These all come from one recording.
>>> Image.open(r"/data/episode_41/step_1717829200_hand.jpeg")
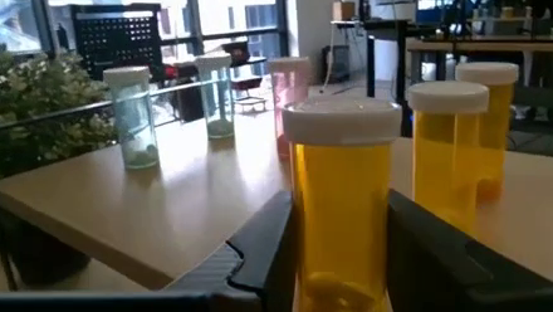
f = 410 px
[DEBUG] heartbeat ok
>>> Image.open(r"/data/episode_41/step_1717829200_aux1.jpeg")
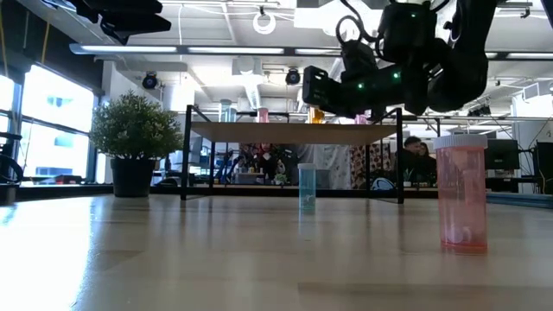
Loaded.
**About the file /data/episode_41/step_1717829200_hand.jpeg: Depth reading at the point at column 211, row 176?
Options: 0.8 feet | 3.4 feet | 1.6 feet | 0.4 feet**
0.8 feet

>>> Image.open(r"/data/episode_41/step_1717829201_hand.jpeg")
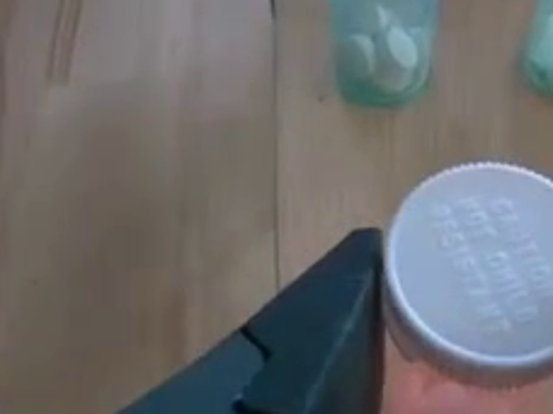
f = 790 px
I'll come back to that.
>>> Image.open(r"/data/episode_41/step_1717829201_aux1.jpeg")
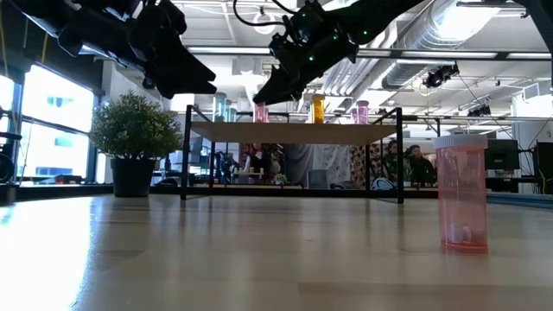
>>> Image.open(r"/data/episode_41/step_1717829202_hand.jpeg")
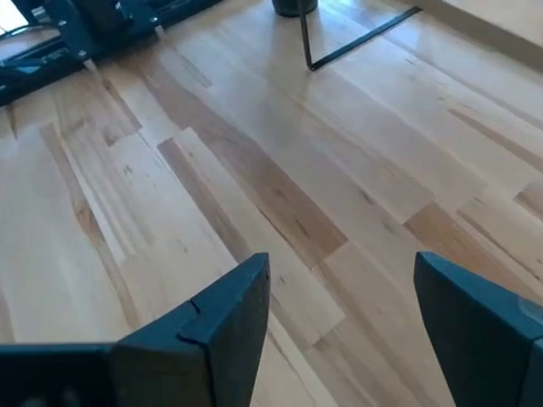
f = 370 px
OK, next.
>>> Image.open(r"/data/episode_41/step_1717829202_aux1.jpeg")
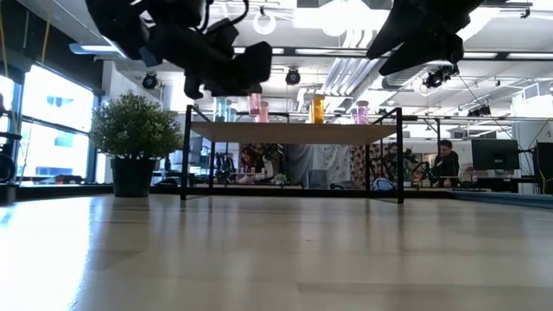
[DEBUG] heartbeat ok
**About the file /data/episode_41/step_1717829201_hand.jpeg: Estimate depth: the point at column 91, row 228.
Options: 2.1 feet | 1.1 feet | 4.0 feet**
1.1 feet

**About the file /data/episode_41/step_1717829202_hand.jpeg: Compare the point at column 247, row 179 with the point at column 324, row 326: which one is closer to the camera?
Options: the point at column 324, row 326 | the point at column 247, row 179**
the point at column 324, row 326

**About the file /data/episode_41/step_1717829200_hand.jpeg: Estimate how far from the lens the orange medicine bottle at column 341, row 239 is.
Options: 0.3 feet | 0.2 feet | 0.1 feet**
0.3 feet

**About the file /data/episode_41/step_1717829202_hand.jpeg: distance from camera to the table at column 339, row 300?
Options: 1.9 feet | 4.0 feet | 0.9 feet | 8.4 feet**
0.9 feet

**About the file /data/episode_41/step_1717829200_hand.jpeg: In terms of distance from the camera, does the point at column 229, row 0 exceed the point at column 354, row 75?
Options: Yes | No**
No

